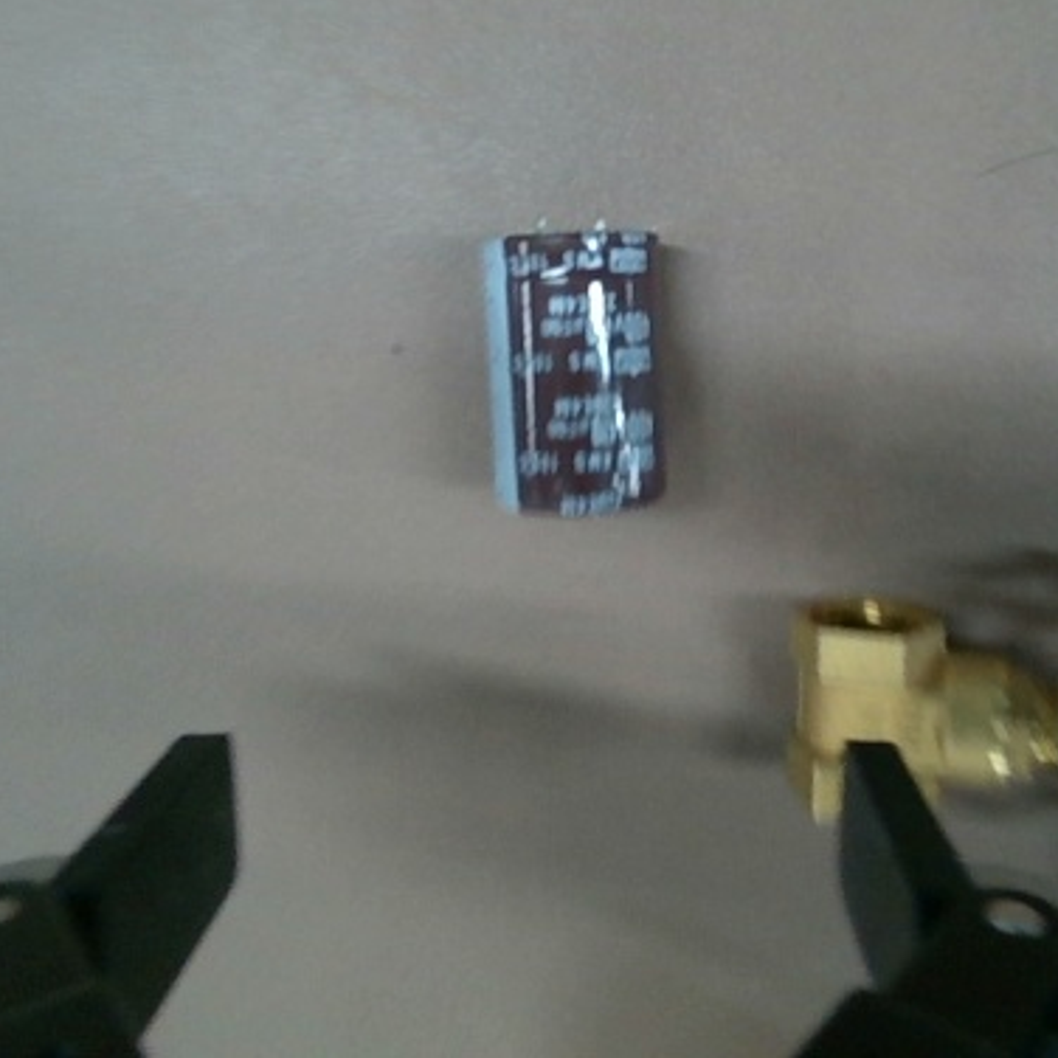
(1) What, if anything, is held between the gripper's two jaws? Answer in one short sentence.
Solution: The gripper isn't holding anything between its jaws.
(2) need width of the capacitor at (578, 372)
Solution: Approximately 0.028 m.
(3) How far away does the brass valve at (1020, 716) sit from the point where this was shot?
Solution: Roughly 0.179 m.
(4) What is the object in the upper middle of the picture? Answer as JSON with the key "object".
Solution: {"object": "capacitor"}
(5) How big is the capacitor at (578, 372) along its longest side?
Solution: That's around 0.046 m.
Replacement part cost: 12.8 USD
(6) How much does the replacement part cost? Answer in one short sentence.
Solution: The replacement part costs 12.8 USD.
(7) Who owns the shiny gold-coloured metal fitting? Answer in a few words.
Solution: Can't tell from the photo.
